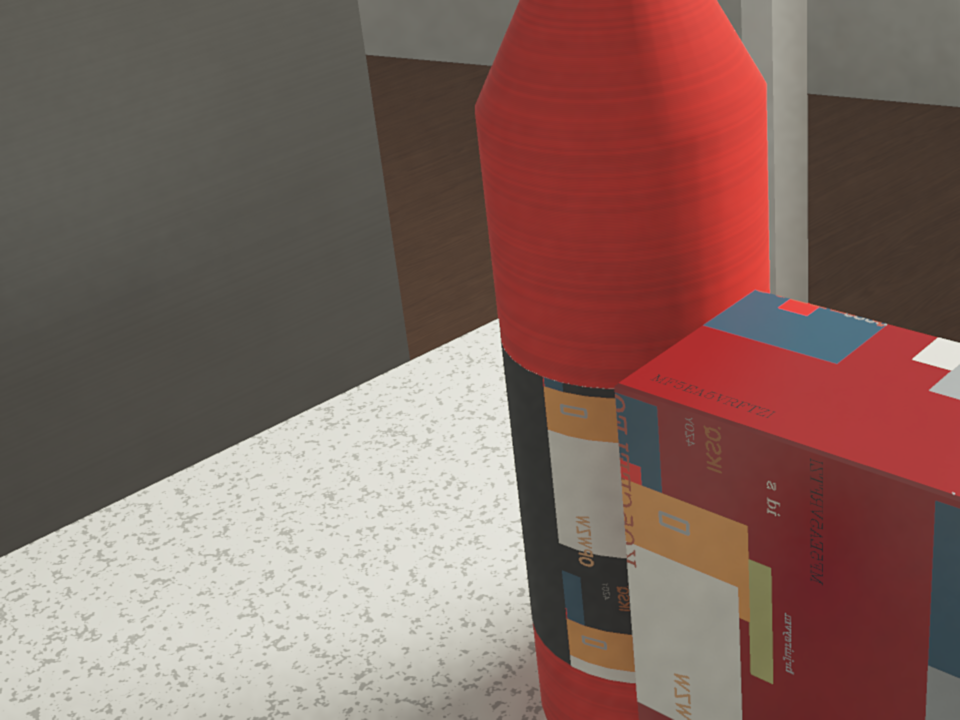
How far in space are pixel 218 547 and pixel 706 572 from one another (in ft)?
1.13

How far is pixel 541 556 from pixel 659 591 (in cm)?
11.1

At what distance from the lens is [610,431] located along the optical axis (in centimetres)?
46.4

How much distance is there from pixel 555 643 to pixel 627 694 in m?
0.03

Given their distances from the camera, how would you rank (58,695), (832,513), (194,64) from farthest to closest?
(194,64) → (58,695) → (832,513)

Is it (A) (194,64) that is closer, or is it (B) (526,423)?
(B) (526,423)

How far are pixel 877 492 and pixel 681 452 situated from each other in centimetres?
5.5

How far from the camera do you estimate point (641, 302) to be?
1.449 ft

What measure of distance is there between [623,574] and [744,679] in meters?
0.10

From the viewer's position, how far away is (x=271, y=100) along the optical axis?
2.977 feet

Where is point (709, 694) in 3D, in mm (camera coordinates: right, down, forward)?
(62, 90, 406)

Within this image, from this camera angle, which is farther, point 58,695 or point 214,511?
point 214,511

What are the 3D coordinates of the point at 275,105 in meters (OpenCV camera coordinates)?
(-0.123, -0.154, 0.910)

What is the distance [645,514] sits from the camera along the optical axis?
393 millimetres

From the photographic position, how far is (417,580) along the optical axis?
0.64 meters

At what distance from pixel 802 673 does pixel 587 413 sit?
4.58 inches

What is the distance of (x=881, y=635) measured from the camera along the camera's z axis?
0.35m

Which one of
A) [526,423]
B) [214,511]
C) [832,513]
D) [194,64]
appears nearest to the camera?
[832,513]

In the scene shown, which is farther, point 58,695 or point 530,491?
point 58,695

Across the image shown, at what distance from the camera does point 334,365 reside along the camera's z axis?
3.287 ft

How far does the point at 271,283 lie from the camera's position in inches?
37.34

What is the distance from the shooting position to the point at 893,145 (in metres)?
3.53

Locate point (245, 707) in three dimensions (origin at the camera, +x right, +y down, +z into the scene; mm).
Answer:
(-90, 134, 582)
